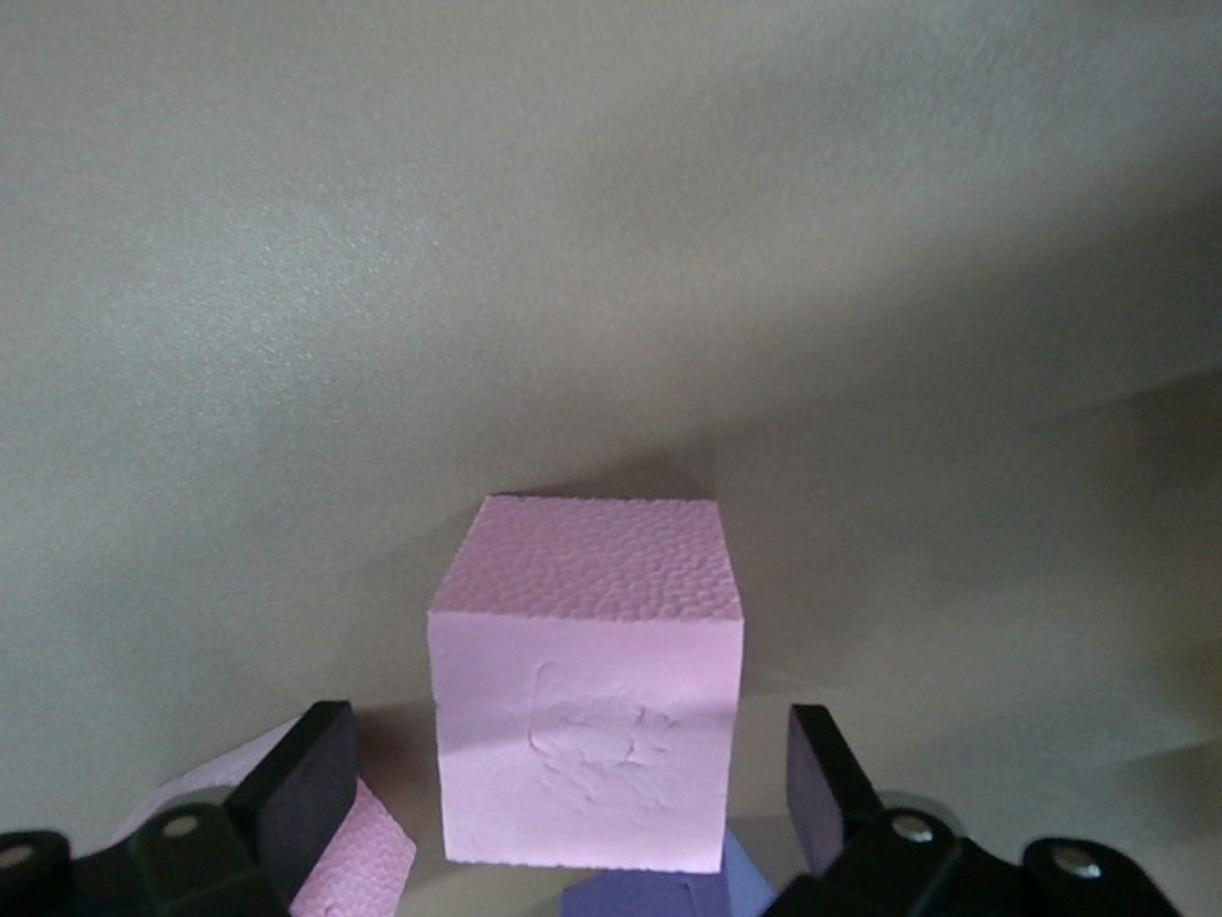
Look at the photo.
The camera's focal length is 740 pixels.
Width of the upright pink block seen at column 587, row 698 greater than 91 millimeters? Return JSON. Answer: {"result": false}
